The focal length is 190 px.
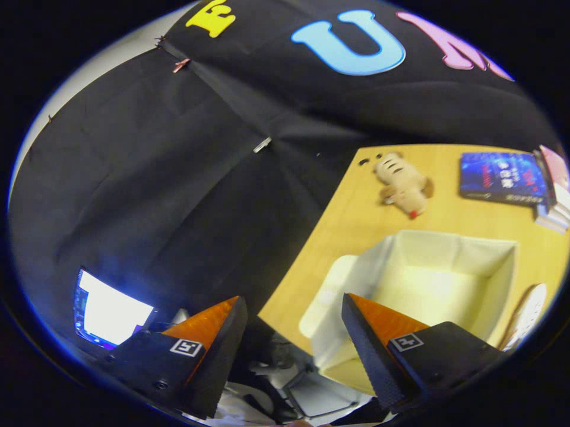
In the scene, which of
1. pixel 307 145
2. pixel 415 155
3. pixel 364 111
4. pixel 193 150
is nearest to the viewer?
pixel 415 155

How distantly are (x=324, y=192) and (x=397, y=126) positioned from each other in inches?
24.68

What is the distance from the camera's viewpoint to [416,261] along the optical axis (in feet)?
0.96

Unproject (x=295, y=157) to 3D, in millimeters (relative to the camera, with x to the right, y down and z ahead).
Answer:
(54, -348, 1014)

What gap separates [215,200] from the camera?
0.83m

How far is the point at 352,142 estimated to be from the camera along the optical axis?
828 mm

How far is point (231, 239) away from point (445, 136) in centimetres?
103.4

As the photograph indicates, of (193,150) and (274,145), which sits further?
(274,145)

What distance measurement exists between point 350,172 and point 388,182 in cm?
25.6

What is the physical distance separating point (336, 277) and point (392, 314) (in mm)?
386

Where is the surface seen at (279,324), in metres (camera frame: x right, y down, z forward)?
(-0.018, 0.349, 0.453)

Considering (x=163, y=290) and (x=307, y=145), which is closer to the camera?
(x=163, y=290)

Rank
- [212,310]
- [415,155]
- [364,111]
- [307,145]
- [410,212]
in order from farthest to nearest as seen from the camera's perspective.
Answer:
1. [307,145]
2. [364,111]
3. [415,155]
4. [410,212]
5. [212,310]

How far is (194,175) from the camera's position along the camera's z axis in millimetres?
767

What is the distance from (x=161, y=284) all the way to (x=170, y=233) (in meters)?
0.26

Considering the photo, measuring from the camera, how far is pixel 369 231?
49.1 cm

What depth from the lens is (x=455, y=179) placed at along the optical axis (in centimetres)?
38.1

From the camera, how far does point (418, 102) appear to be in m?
0.44

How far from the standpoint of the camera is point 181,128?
0.71 metres

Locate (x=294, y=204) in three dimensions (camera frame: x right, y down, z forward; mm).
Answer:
(54, -56, 1091)

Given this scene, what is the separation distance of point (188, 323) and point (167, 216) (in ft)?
2.43

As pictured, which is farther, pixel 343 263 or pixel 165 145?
pixel 165 145

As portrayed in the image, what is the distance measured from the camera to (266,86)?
724mm
